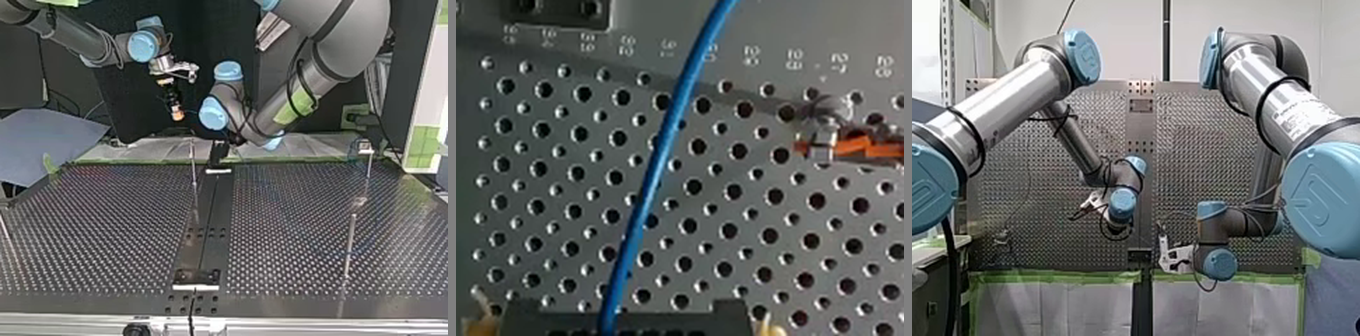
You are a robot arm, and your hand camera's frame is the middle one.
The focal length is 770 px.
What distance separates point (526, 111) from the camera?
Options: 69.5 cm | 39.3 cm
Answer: 39.3 cm
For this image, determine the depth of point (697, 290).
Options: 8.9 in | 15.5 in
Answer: 15.5 in
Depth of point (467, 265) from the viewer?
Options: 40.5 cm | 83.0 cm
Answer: 40.5 cm
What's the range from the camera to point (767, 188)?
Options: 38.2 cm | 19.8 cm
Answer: 38.2 cm
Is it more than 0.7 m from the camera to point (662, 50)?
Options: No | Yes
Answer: No
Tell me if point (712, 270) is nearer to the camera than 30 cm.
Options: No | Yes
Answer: No
